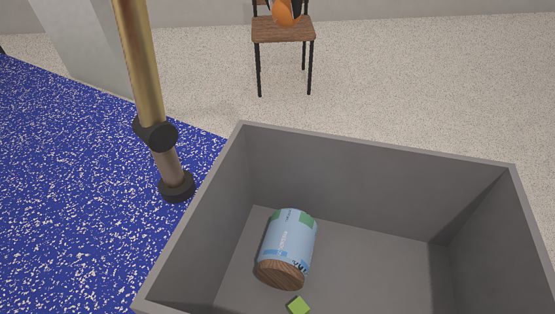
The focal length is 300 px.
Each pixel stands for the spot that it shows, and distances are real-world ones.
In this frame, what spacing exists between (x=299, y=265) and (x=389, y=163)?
20.9 cm

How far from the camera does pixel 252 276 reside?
530 millimetres

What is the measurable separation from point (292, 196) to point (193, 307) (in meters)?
0.256

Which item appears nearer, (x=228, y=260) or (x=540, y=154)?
(x=228, y=260)

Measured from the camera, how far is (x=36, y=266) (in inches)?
21.81

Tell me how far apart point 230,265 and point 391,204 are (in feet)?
0.998

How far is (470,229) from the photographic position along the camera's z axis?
1.589 feet

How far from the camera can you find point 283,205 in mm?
610

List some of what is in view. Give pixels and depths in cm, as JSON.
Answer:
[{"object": "jar", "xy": [286, 250], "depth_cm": 47.1}]

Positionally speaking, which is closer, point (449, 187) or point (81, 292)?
point (449, 187)

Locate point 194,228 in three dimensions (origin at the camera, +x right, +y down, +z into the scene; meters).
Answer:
(-0.104, 0.089, 0.377)

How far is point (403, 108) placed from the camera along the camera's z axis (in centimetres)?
220.3

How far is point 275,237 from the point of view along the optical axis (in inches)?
19.39

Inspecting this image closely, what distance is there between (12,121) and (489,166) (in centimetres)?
114.7

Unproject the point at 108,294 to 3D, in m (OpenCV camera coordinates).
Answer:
(-0.289, 0.234, 0.517)

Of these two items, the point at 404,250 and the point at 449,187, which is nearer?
the point at 449,187

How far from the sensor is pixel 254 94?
236.7 cm

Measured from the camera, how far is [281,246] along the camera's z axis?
476mm
